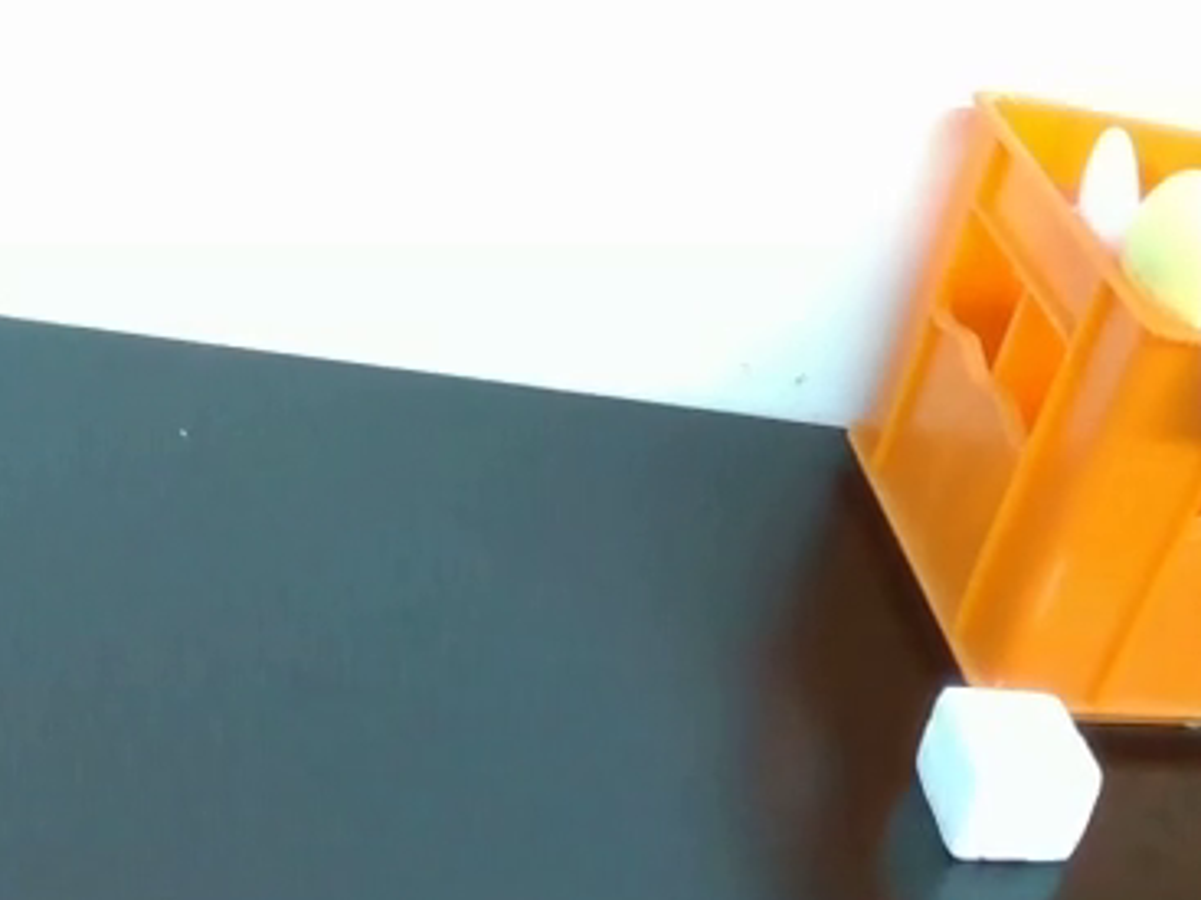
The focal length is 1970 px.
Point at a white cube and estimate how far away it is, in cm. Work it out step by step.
Pixel: (1009, 774)
Edge pixels: (917, 771), (1100, 778)
Apparent span = √((1100 − 917)² + (778 − 771)²) = 183 px
True span ≈ 4.9 cm
Distance = focal length × true span / apparent span = 1970 × 4.9 / 183 = 52.7 cm
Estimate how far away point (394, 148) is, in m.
0.586
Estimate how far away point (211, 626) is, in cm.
49.4
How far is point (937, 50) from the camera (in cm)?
61.6
